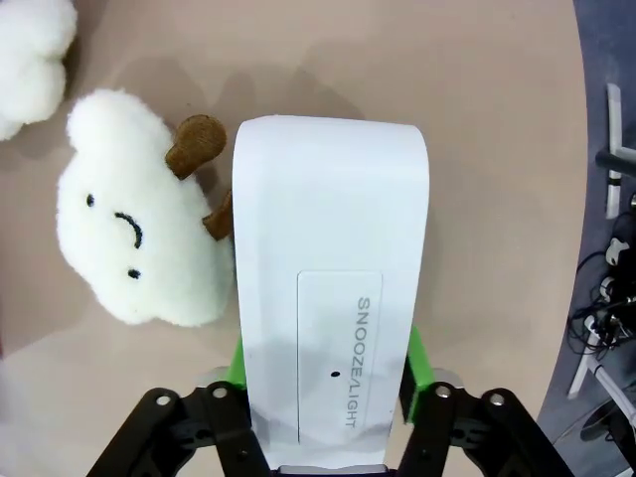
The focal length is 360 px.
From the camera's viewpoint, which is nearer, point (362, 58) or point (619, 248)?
point (362, 58)

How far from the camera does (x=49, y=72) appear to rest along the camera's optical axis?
0.363ft

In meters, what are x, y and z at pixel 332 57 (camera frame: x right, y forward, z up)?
(0.006, 0.133, 0.077)

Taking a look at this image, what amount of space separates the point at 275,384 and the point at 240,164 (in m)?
0.06

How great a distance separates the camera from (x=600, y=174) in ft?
3.05

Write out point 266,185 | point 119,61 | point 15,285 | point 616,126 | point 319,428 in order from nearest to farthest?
1. point 266,185
2. point 319,428
3. point 119,61
4. point 15,285
5. point 616,126

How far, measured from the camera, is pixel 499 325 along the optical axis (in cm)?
17.6

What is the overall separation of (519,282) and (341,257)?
0.13 m

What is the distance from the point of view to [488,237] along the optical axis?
0.16m

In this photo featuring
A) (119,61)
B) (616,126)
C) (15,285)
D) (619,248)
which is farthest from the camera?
(619,248)

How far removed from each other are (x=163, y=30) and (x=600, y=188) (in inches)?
51.79

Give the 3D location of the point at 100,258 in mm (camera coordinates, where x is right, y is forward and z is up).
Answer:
(-83, 120, -5)

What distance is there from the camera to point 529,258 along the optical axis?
16.2cm

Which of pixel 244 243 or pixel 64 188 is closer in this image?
pixel 244 243

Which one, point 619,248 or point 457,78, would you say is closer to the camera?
point 457,78

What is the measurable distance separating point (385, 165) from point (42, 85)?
14.7cm

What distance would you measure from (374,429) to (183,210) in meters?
0.10

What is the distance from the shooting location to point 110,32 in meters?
0.13

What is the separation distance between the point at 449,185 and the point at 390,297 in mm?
84

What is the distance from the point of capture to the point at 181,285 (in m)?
0.13

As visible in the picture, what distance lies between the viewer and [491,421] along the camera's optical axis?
3.33 inches

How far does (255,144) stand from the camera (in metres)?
0.08

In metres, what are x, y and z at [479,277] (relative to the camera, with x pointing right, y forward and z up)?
(0.080, 0.166, -0.016)
